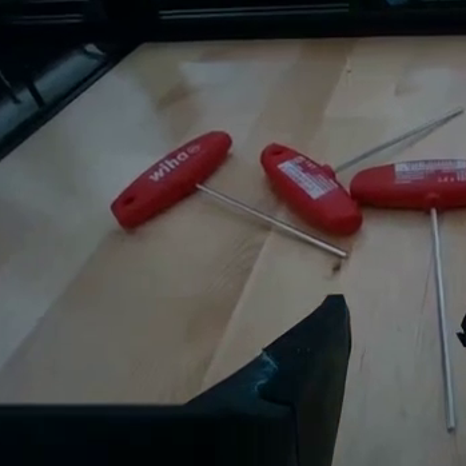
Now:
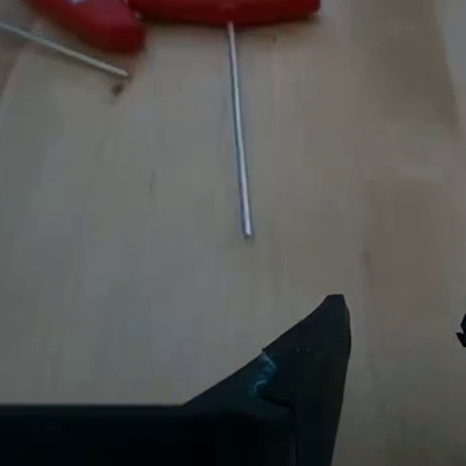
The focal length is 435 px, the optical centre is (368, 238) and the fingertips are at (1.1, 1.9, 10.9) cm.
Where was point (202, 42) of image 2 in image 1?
[407, 224]
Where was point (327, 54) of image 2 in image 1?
out of view
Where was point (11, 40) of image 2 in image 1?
[261, 225]
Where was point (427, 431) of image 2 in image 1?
out of view
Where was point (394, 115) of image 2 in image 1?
out of view
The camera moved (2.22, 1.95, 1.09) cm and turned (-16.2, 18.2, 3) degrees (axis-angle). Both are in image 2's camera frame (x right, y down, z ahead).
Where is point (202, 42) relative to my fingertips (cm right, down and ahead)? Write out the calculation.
Same point in image 1: (407, 224)
Lens distortion: small
Without the rotation = (407, 224) rotated by (16.2, -18.2, -3) degrees = (260, 95)
Disparity in x = 260 - 202 = 58 px
Pixels from centre = 260 - 368 = -108 px
Depth = (focal length * move right - pixels from centre * move ahead) / disparity = (435 * 2.22 - (-108) * 1.09) / 58 = (965.7 - (-117.72)) / 58 = 1083.42 / 58 = 18.7 cm
Right of the camera: about -7.2 cm
Down from the camera: about -8.5 cm
From the fingertips = (right, down, depth) - fingertips = (-7.2, -8.5, 18.7) - (1.1, 1.9, 10.9) = (-8.3, -10.4, 7.8) cm
If I closed now, would that point be between the fingertips? no
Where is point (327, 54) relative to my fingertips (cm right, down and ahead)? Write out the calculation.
Same point in image 1: out of view, so can't triangulate
Depth: about 18.8 cm
Right of the camera = (x - centre x) * depth / focal length = (327 - 368) * 18.8 / 435 = -1.8 cm
Down from the camera = (y - centre y) * depth / focal length = (54 - 238) * 18.8 / 435 = -8.0 cm
From the fingertips = (right, down, depth) - fingertips = (-1.8, -8.0, 18.8) - (1.1, 1.9, 10.9) = (-2.9, -9.9, 7.9) cm
If I closed now, would that point be between the fingertips? no
